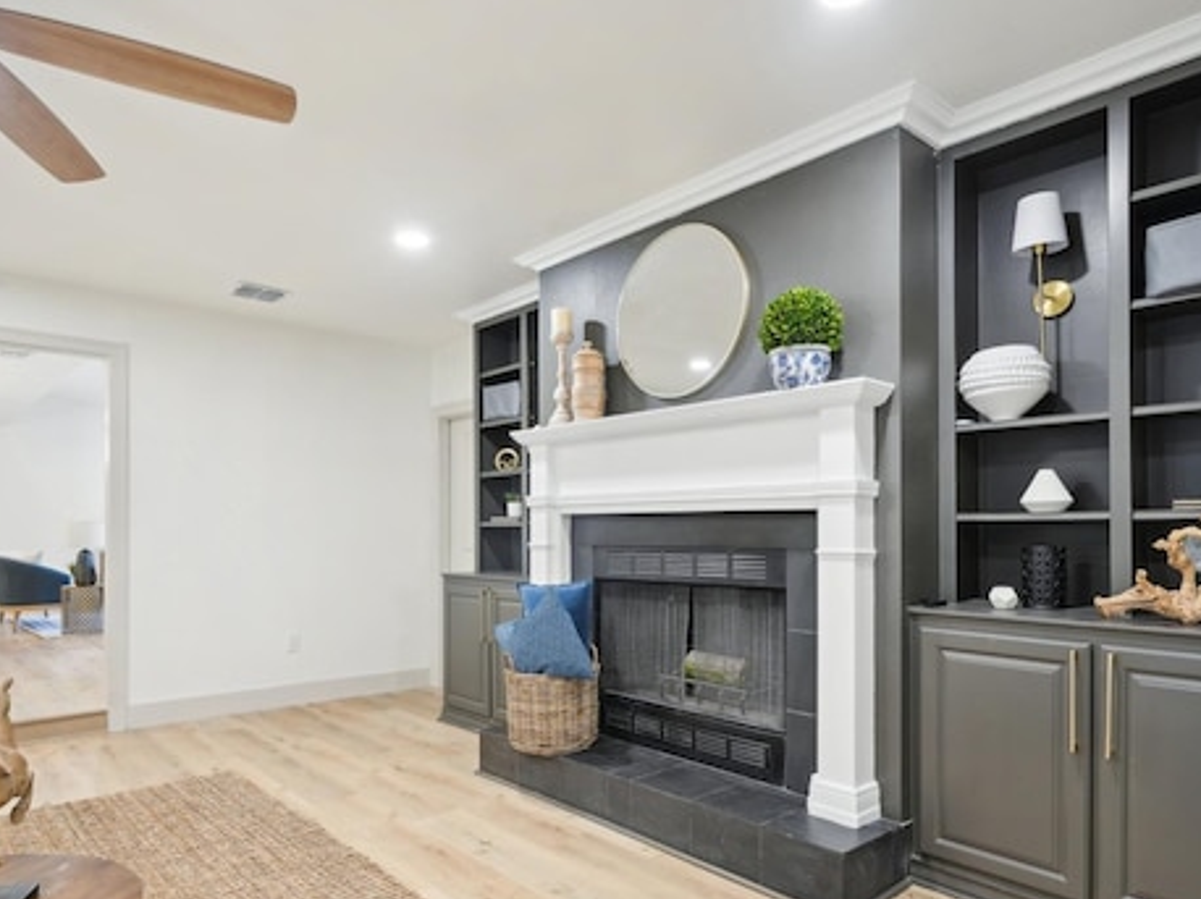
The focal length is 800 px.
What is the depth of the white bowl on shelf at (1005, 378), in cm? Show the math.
Edge pixels: (957, 382), (1053, 382)
Physical span ≈ 31.2 cm
Span in the image = 1053 − 957 = 96 px
Distance = focal length × physical span ÷ span in the image = 800 × 31.2 ÷ 96 = 260.0 cm
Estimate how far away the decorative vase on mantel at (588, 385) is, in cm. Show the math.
Edge pixels: (588, 340), (589, 419)
Physical span ≈ 35.9 cm
Span in the image = √((589 − 588)² + (419 − 340)²) = 79 px
Distance = focal length × physical span ÷ span in the image = 800 × 35.9 ÷ 79 = 363.5 cm
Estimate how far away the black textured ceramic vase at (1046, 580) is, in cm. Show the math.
Edge pixels: (1043, 543), (1043, 609)
Physical span ≈ 20.8 cm
Span in the image = 609 − 543 = 66 px
Distance = focal length × physical span ÷ span in the image = 800 × 20.8 ÷ 66 = 252.1 cm
